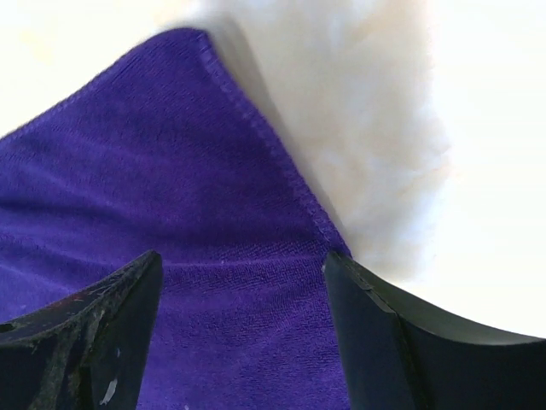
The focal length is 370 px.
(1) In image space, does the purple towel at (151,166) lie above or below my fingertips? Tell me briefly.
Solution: The purple towel at (151,166) appears above the fingertips in the image.
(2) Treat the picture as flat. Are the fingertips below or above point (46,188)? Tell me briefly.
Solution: In the picture, the fingertips are below point (46,188).
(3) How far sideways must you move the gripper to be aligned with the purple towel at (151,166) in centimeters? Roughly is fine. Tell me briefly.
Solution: Probably 5 cm left.
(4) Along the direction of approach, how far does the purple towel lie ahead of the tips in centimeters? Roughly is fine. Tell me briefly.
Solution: Roughly 5 cm ahead of the tips.
